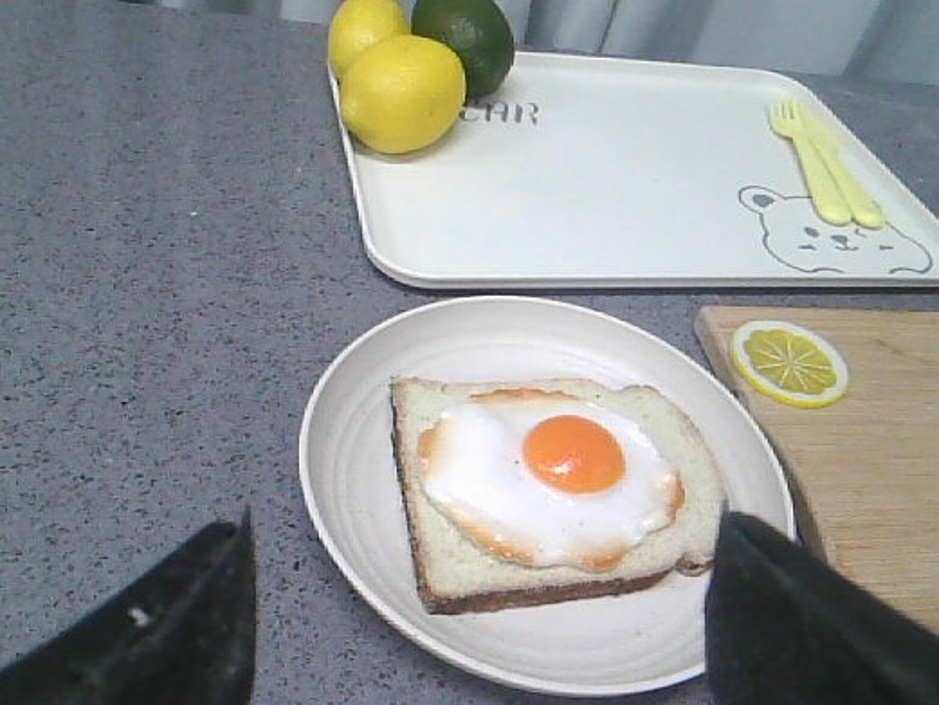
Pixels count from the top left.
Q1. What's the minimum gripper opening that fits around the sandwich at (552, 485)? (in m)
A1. Roughly 0.130 meters.

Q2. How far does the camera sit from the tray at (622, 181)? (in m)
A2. That's 0.570 meters.

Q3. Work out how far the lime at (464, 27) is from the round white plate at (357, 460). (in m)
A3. approx 0.333 meters

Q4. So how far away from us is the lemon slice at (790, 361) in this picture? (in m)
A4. Maybe 0.436 meters.

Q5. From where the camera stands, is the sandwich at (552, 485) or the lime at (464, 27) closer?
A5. That would be the sandwich.

